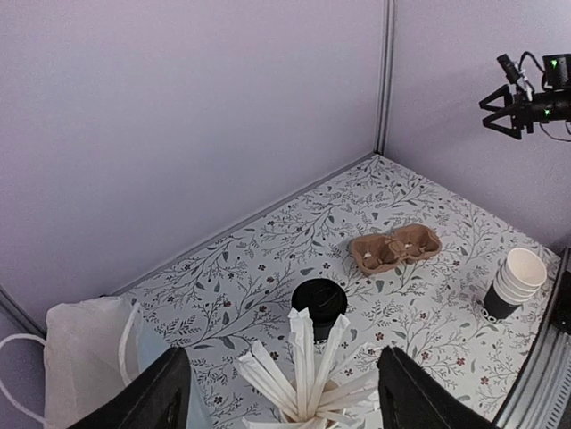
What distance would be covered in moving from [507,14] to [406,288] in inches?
28.50

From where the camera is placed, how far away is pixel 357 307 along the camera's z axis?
1.870 ft

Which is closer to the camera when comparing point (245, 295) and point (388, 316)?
point (388, 316)

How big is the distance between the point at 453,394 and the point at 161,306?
59.7cm

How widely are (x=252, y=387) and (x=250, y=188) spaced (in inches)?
18.66

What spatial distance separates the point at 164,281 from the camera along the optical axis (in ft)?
2.10

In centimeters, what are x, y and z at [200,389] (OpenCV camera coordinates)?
(-14.4, 31.0, 45.3)

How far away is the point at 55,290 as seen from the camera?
0.52m

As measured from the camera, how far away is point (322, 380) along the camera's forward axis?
322 millimetres

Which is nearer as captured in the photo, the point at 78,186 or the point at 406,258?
the point at 78,186

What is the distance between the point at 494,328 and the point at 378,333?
0.26 metres

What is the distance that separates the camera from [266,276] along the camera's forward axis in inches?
25.36

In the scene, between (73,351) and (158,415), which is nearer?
(158,415)

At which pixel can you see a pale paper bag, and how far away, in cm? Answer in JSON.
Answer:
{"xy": [90, 358], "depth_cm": 30.8}

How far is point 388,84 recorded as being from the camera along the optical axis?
910mm

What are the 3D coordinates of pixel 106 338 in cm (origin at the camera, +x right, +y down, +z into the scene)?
(-22.0, 16.0, 31.3)

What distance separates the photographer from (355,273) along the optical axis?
0.64 metres

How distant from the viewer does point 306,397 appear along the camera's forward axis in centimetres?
32.8
